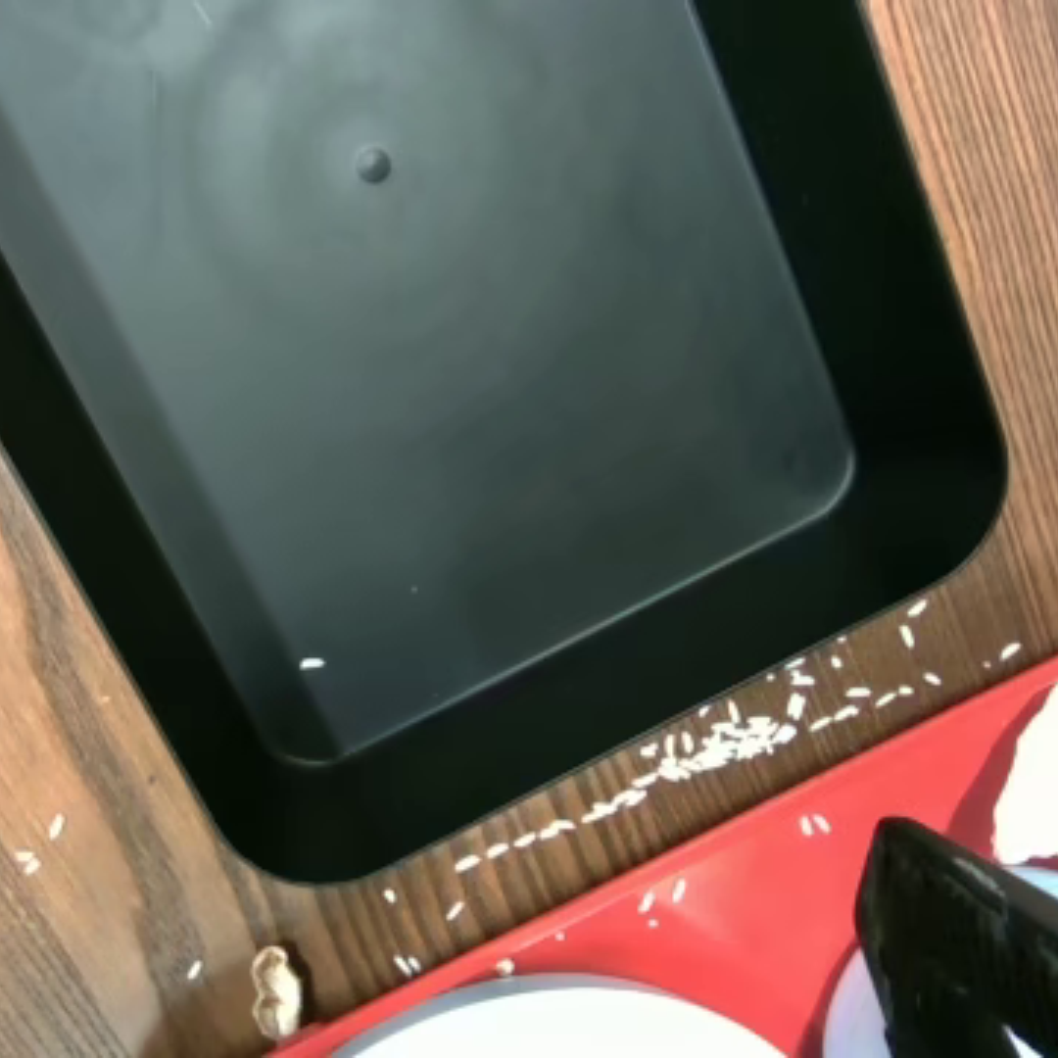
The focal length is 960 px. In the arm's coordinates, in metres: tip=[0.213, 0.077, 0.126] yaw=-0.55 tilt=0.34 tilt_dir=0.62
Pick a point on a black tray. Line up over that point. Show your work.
Black tray: pixel (439, 298)
Going straight down, the gripper lands at: (319, 591)
Offset right in the image ≈ 0.028 m
Offset up in the image ≈ 0.070 m
Image right, in the arm's axes = (cos(yaw), sin(yaw)) = (cos(-0.55), sin(-0.55)) = (0.853, -0.523)
Image up, in the arm's axes = (-sin(yaw), cos(yaw)) = (0.523, 0.853)
Move = offset right × image right + offset up × image up = 0.028 × (0.853, -0.523) + 0.070 × (0.523, 0.853) = (0.060, 0.045) m
Goal = tip + move = (0.213, 0.077) + (0.060, 0.045) = (0.273, 0.122) m
Length of the move = √(0.060² + 0.045²) = 0.075 m
Already lined up (within 0.02 m)? 0.075 ≥ 0.02, so no
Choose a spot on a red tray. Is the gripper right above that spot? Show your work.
Red tray: pixel (745, 950)
Going straight down, the gripper lands at: (319, 591)
Offset right in the image ≈ 0.117 m
Offset up in the image ≈ -0.103 m
Image right, in the arm's axes = (cos(yaw), sin(yaw)) = (cos(-0.55), sin(-0.55)) = (0.853, -0.523)
Image up, in the arm's axes = (-sin(yaw), cos(yaw)) = (0.523, 0.853)
Move = offset right × image right + offset up × image up = 0.117 × (0.853, -0.523) + (-0.103) × (0.523, 0.853) = (0.046, -0.149) m
Goal = tip + move = (0.213, 0.077) + (0.046, -0.149) = (0.259, -0.072) m
Length of the move = √(0.046² + (-0.149)²) = 0.156 m
Lined up (within 0.02 m)? 0.156 ≥ 0.02, so no
